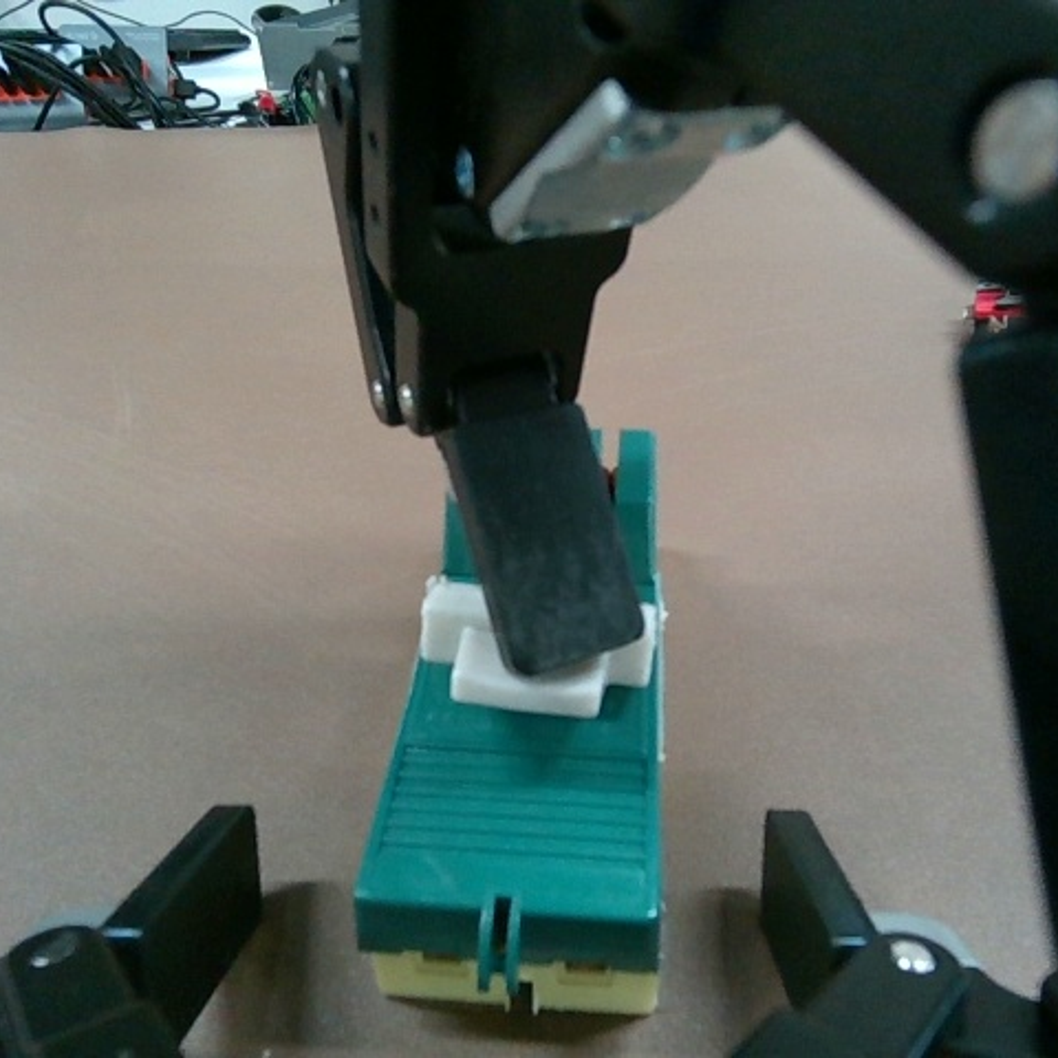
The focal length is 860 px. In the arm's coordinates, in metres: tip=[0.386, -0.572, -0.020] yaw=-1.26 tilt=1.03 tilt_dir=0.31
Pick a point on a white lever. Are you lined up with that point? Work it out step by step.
White lever: pixel (530, 691)
Spot straight below the gripper: (508, 861)
Gap right in the image ≈ 0.005 m
Gap up in the image ≈ -0.001 m
Image right, in the arm's axes = (cos(yaw), sin(yaw)) = (cos(-1.26), sin(-1.26)) = (0.306, -0.952)
Image up, in the arm's axes = (-sin(yaw), cos(yaw)) = (0.952, 0.306)
Move = gap right · image right + gap up · image up = 0.005 · (0.306, -0.952) + (-0.001) · (0.952, 0.306) = (0.001, -0.005) m
New position = tip + move = (0.386, -0.572) + (0.001, -0.005) = (0.387, -0.577) m
Length of the move = √(0.001² + (-0.005)²) = 0.005 m
Lined up (within 0.02 m)? 0.005 < 0.02, so yes
